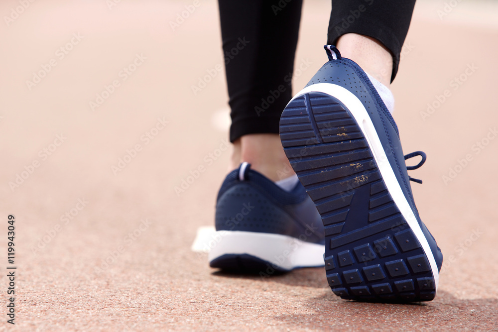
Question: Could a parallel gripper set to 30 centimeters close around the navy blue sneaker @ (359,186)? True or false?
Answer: true

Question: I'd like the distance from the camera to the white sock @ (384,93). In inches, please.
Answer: approximately 25.1 inches

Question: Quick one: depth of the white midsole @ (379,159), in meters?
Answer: approximately 0.602 meters

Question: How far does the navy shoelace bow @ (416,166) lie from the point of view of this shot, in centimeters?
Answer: approximately 68.5 centimeters

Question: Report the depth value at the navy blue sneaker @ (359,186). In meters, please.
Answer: approximately 0.604 meters

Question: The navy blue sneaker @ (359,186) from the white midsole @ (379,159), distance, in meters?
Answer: approximately 0.031 meters

